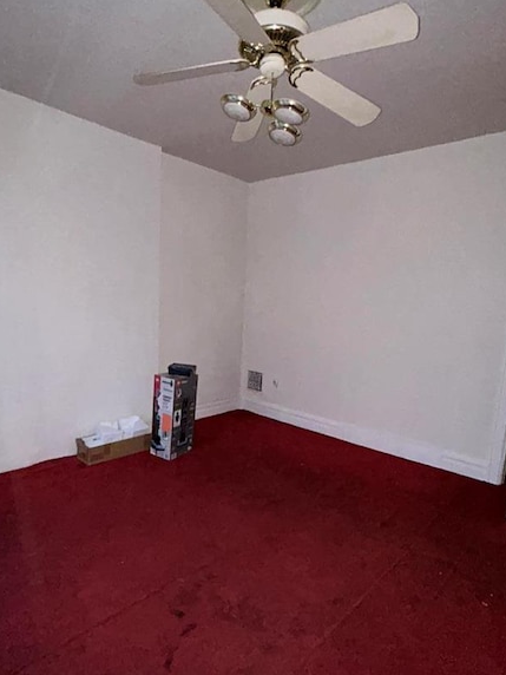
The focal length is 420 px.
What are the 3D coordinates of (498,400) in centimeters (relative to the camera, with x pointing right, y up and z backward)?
(189, -50, -331)

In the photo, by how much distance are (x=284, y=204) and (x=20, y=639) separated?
13.7ft

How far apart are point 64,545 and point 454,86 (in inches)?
135

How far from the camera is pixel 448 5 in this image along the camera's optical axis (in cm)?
191

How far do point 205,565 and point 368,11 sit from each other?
9.04ft

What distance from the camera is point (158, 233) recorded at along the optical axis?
12.8ft

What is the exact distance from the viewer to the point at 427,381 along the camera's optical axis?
3681 millimetres

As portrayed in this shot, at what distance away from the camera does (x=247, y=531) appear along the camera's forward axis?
2.51 metres

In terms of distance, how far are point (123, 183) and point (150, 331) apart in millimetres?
1270

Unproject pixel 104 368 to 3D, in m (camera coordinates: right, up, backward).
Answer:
(-1.29, -0.28, -3.60)

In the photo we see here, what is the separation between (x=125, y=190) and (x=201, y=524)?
8.91 ft

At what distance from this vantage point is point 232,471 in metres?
3.34

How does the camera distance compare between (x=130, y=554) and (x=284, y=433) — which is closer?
(x=130, y=554)

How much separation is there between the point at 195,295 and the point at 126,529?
254cm

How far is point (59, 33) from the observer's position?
2.18 m

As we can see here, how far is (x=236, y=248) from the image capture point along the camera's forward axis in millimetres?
4830

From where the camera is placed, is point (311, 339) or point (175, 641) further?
point (311, 339)

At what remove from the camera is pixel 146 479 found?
3.10 metres

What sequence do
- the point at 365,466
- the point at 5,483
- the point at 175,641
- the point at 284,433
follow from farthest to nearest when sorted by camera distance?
the point at 284,433
the point at 365,466
the point at 5,483
the point at 175,641

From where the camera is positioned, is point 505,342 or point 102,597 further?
point 505,342

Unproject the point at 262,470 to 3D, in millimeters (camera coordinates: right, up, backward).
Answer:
(70, -1101, -3406)

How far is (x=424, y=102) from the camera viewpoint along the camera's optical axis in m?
2.81

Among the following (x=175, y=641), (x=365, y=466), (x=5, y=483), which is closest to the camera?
(x=175, y=641)
